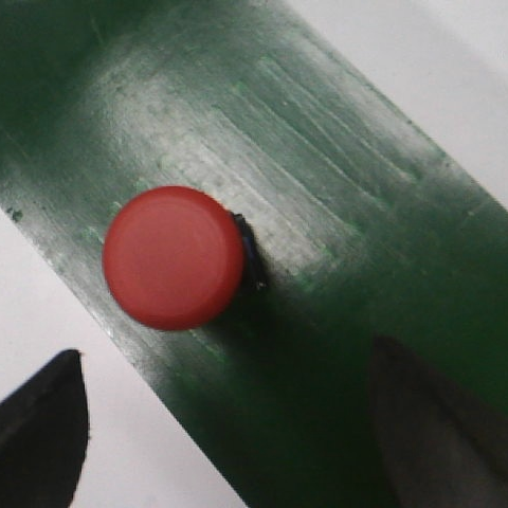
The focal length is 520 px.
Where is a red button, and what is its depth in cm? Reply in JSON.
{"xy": [173, 249], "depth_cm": 12.9}
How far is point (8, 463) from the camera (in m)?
0.080
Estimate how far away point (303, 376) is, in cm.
20.3
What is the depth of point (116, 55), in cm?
22.8
